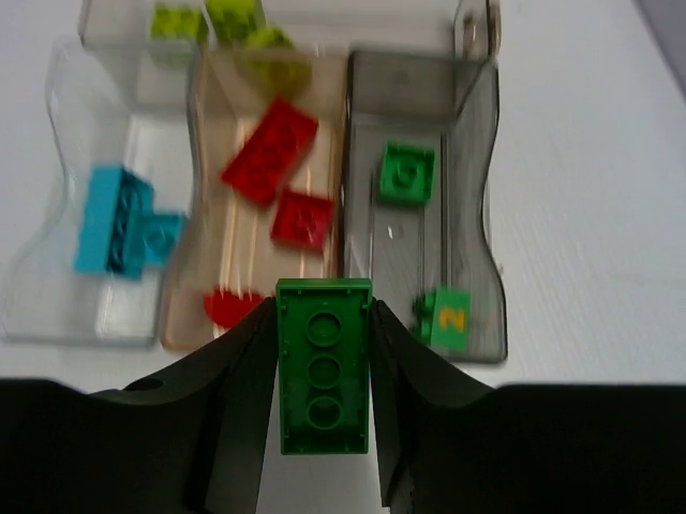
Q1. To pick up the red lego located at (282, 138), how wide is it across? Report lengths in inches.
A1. 1.3 inches.

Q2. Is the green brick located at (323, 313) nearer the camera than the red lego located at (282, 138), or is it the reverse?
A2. The green brick.

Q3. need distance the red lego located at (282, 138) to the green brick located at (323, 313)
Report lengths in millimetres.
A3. 154 millimetres.

